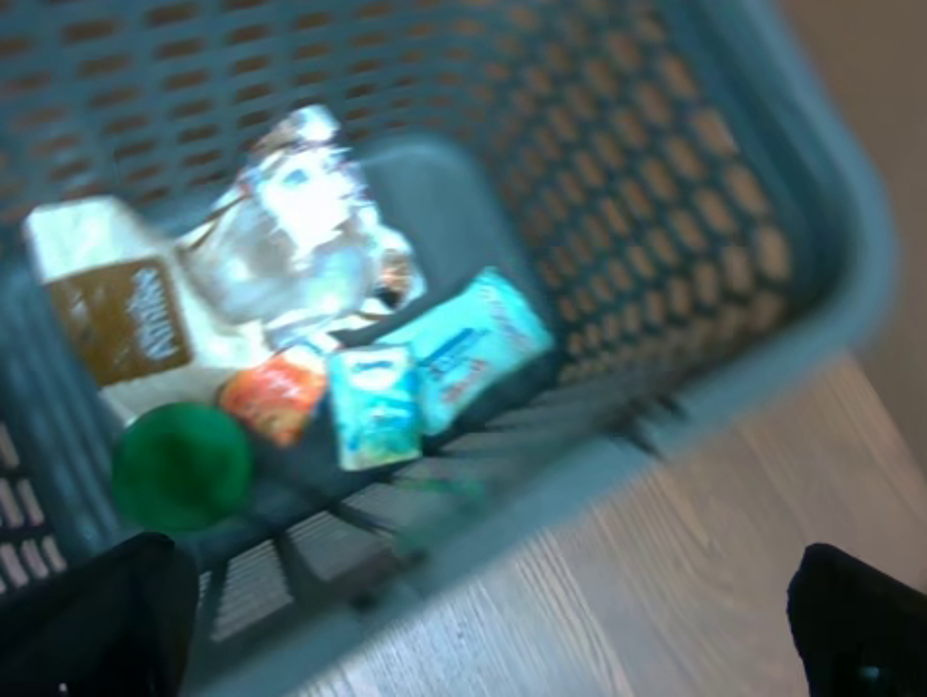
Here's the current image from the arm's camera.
Query: Which way and how far, horizontally and vertically, to line the fingers up with the basket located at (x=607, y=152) in millimetres?
Result: In the wrist camera view, aligning the jaws with the basket takes a move of 72 mm to the right and 12 mm up.
Query: Tell me how much farther the gripper must advance to line up with the light teal packet located at (x=478, y=336). [millimetres]
Result: The forward offset of the light teal packet located at (x=478, y=336) from the gripper's fingertips along the gripper's pointing direction is 338 mm.
Query: Give the lateral move that would center the gripper on the light teal packet located at (x=478, y=336). [millimetres]
Result: To line the gripper up with the light teal packet located at (x=478, y=336), it needs to move 7 mm to the left.
Query: How far forward, along the gripper's axis, is the basket from the tips of the jaws in millimetres?
Result: Measured along the approach axis, the fingertips are short of the basket by 321 mm.
